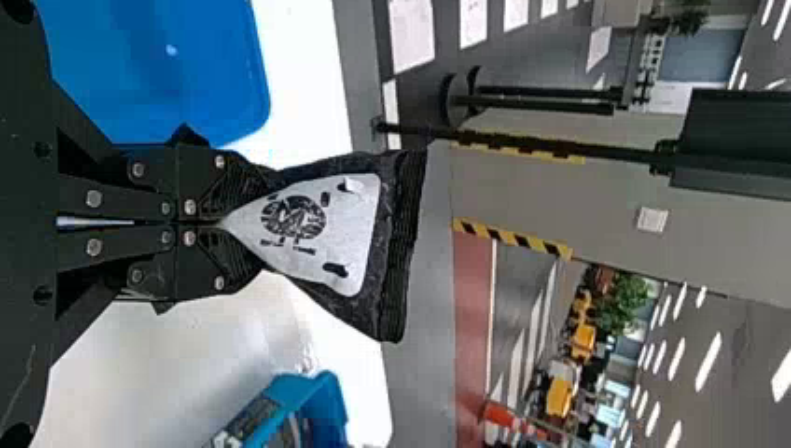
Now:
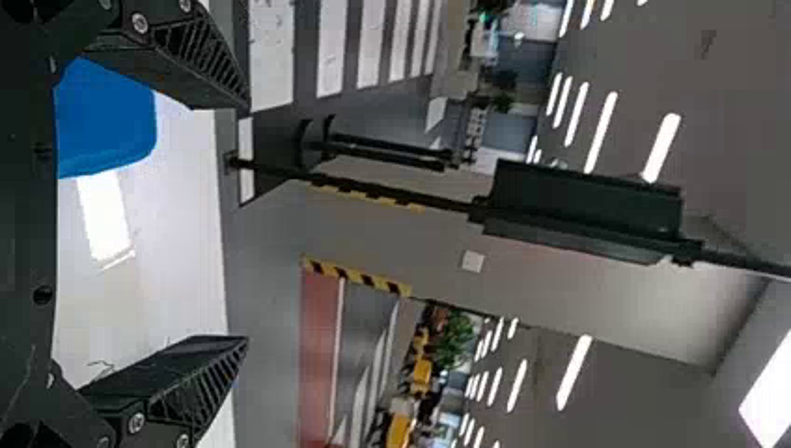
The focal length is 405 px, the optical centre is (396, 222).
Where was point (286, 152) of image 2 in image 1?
[431, 111]
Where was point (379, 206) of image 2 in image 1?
[535, 161]
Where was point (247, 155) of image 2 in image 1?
[393, 119]
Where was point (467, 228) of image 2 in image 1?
[647, 181]
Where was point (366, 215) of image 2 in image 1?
[521, 172]
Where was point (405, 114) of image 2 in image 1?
[561, 54]
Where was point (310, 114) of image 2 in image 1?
[454, 68]
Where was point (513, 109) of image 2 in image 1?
[706, 25]
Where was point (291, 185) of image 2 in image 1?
[438, 146]
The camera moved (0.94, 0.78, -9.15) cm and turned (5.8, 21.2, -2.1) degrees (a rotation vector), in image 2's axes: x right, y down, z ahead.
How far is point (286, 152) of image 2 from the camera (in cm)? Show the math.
Same point in image 1: (431, 111)
Lens distortion: small
Corrected for the turn = (431, 111) rotated by (-5.8, -21.2, 2.1) degrees = (282, 150)
Parallax in x = 282 − 286 = -4 px, too small to triangulate
Estimated depth ≈ 234.8 cm
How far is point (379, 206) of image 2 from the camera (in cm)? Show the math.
Same point in image 1: (535, 161)
Lens distortion: small
Corrected for the turn = (535, 161) rotated by (-5.8, -21.2, 2.1) degrees = (381, 207)
Parallax in x = 381 − 379 = 2 px, too small to triangulate
Estimated depth ≈ 257.1 cm
